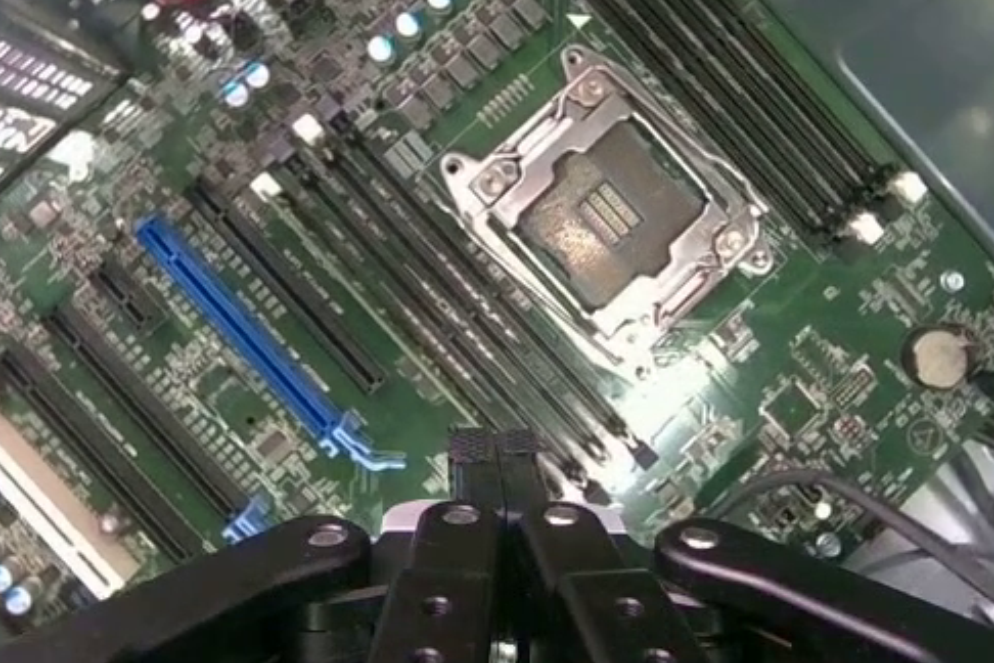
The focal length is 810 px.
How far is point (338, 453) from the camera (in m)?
0.268
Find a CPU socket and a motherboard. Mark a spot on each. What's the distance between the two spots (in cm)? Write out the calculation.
CPU socket: at (608, 209), depth ≈ 27.4 cm
Motherboard: at (498, 164), depth ≈ 27.2 cm
Difference across the image ≈ 4.1 cm
Depth difference = 27.4 − 27.2 = 0.2 cm
Total distance = √(difference across the image² + depth difference²) = √(4.1² + 0.2²) = 4.1 cm
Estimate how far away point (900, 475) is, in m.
0.278
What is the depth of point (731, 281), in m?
0.276
